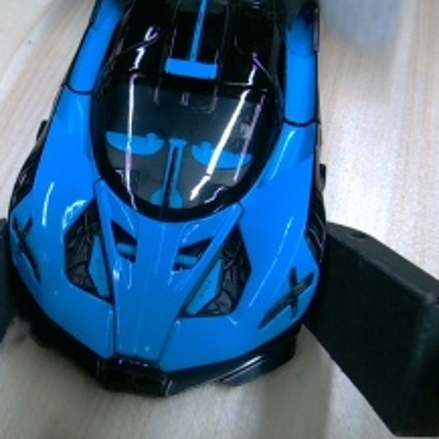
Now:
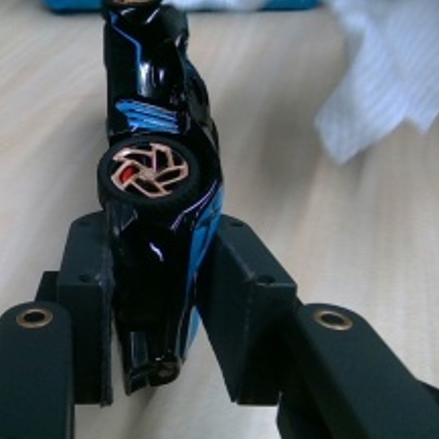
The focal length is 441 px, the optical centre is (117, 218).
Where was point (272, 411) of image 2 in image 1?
hidden
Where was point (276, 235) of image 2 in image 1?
hidden
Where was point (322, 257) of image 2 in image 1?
[345, 133]
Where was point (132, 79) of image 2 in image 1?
moved
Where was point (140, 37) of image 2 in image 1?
moved
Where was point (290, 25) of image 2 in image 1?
out of view
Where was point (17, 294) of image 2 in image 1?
out of view
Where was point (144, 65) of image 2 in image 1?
out of view
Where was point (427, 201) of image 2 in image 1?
out of view
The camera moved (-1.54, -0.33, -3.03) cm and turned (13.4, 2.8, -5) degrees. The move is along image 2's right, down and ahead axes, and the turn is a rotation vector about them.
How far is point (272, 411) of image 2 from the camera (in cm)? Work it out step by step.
Same point in image 1: hidden, so can't triangulate
Depth by eye: about 12.6 cm
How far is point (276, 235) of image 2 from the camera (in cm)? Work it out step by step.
Same point in image 1: hidden, so can't triangulate
Depth by eye: about 17.0 cm
